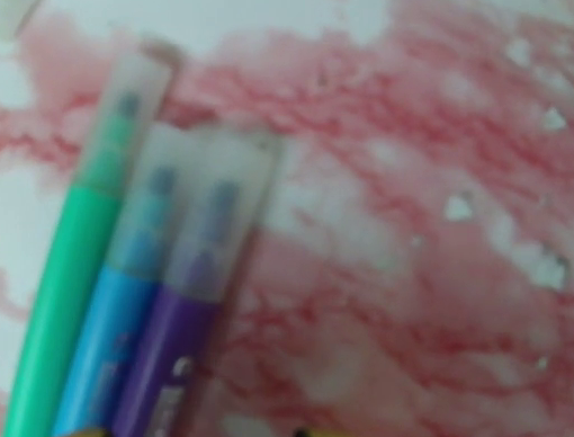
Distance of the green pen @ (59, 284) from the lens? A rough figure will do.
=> 0.10 m
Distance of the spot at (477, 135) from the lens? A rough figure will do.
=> 0.11 m
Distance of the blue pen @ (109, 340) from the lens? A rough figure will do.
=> 0.10 m
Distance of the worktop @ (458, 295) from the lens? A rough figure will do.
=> 0.10 m
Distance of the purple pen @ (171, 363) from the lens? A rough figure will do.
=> 0.10 m
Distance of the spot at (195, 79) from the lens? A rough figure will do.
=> 0.12 m
